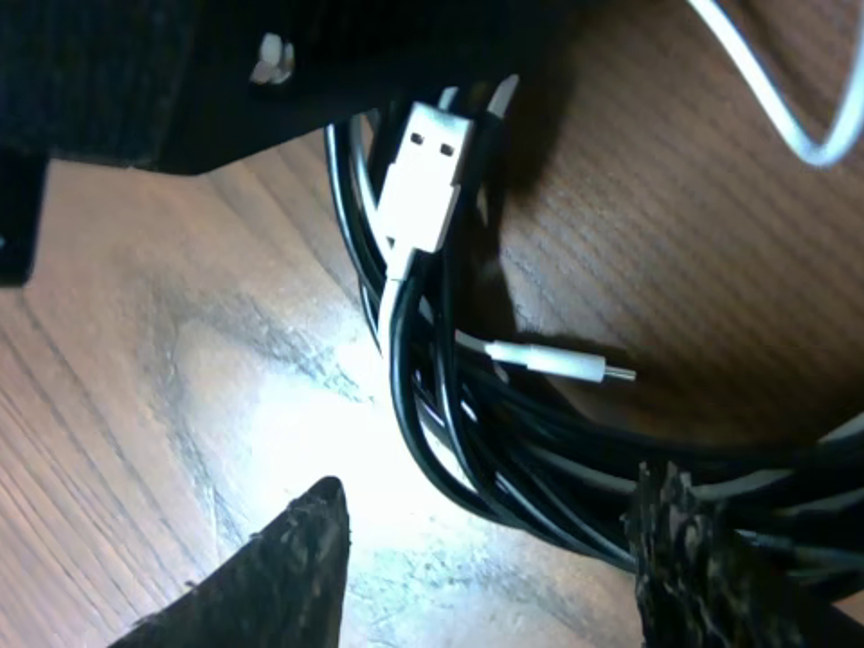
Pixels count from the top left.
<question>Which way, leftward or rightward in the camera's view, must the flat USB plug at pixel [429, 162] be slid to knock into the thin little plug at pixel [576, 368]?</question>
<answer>Rightward.</answer>
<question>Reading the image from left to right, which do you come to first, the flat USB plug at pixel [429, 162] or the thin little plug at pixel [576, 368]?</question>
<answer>The flat USB plug.</answer>
